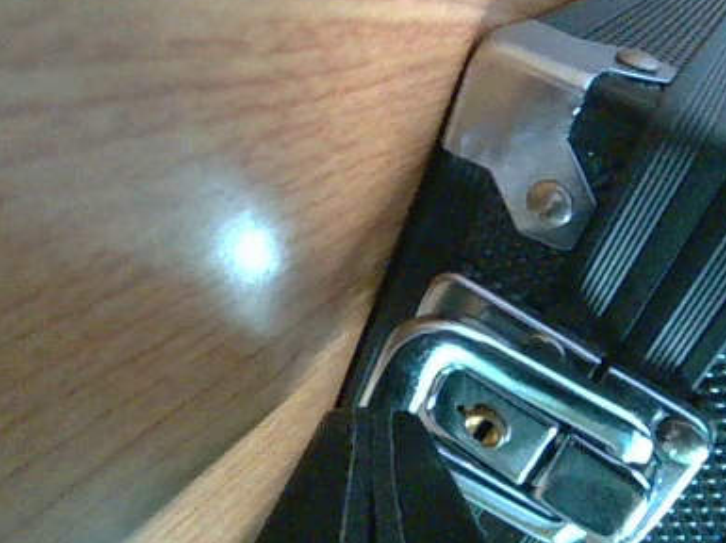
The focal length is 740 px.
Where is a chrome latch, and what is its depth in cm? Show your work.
Pixel: (557, 442)
Opposite edges: (389, 341), (668, 506)
Span in the image = sqrt((668 - 389)**2 + (506 - 341)**2) = 324 px
Actual span ~ 4.1 cm
Depth = focal length * actual span / span in the image = 740 * 4.1 / 324 = 9.4 cm
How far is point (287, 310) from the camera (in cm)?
8.0
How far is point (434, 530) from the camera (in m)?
0.063
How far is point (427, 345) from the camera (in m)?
0.094
